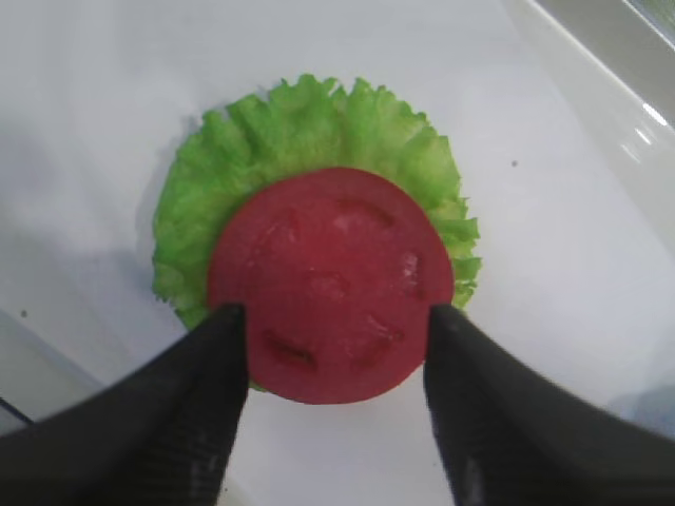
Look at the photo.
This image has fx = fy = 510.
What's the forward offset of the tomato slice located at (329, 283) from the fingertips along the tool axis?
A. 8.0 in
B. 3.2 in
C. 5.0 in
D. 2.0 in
D
